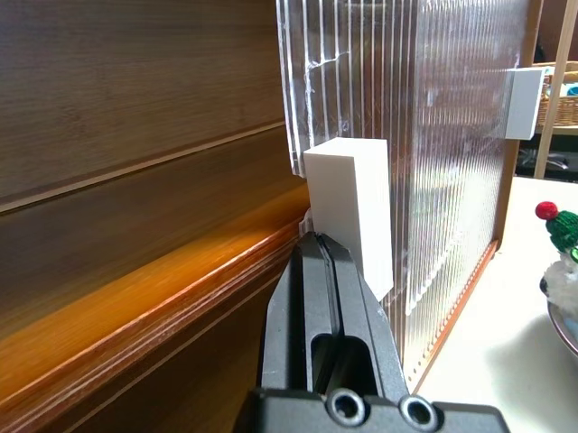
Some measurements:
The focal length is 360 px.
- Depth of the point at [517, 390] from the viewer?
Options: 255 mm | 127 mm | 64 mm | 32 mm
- 255 mm
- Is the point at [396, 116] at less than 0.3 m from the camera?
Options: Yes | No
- Yes
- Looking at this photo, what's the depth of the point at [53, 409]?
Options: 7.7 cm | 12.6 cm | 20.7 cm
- 7.7 cm
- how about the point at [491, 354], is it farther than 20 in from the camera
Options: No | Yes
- No
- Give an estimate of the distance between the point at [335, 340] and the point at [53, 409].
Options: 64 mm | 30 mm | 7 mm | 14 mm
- 64 mm
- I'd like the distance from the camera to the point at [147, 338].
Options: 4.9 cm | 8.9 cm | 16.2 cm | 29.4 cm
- 8.9 cm
